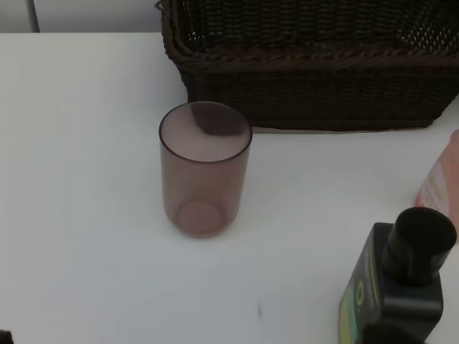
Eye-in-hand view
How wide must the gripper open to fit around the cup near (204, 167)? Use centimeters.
around 6.3 cm
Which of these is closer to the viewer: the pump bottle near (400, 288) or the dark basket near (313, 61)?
the pump bottle
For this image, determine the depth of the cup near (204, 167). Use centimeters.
around 39.3 cm
